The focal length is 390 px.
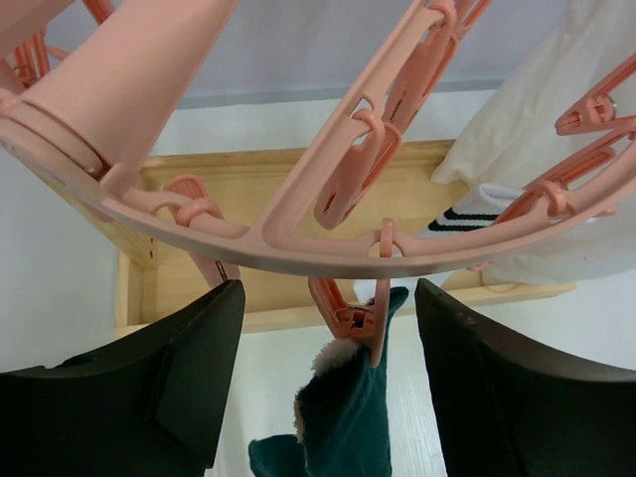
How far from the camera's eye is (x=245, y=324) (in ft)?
1.46

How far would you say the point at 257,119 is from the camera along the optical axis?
0.61 metres

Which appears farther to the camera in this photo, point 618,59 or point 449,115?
point 449,115

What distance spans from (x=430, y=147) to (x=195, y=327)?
0.52m

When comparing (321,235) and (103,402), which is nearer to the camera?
(103,402)

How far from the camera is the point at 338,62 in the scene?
607mm

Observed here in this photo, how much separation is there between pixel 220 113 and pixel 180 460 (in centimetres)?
59.0

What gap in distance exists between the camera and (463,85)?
26.74 inches

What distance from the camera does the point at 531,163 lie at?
0.46 metres

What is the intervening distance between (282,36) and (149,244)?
341mm

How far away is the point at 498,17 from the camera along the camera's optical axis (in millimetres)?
571

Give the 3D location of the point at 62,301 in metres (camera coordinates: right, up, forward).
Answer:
(-0.329, -0.079, 0.484)

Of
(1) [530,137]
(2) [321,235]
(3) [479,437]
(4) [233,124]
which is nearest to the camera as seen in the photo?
(3) [479,437]

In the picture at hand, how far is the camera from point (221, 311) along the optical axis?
0.12m

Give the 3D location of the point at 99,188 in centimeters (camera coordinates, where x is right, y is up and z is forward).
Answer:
(-5.9, 1.4, 10.3)

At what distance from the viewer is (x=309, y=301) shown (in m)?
0.51
